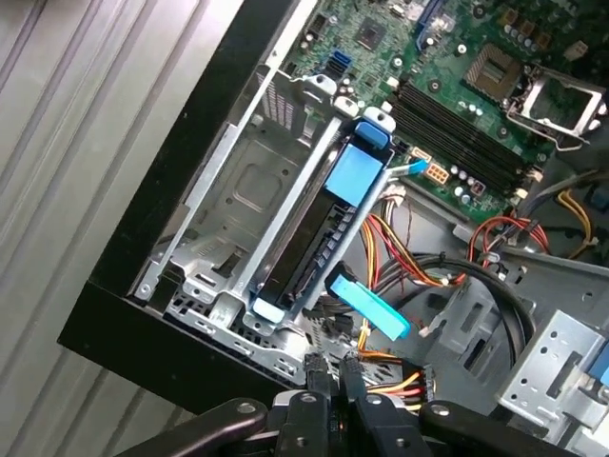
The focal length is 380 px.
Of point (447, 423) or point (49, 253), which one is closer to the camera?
point (447, 423)

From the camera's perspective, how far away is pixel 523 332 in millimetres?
245

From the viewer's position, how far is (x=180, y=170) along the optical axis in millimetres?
172

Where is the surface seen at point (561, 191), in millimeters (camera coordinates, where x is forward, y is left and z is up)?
(328, -227, 37)

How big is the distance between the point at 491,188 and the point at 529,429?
20.1 centimetres

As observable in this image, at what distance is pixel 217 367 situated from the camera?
0.181m

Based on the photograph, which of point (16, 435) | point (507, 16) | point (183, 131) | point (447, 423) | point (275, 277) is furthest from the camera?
point (16, 435)

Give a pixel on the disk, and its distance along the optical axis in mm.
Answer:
(319, 234), 199 mm

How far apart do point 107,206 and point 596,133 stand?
0.429 m

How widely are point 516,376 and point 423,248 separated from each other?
166 millimetres

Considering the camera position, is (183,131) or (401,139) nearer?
(183,131)

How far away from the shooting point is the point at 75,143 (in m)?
0.334

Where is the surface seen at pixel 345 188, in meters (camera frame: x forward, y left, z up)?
(0.194, -0.021, 0.023)

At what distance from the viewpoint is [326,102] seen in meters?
0.195

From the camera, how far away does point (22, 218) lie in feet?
1.107

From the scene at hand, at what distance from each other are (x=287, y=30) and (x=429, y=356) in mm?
299

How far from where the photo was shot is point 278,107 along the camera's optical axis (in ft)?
0.872

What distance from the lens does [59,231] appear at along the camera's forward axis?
0.341m
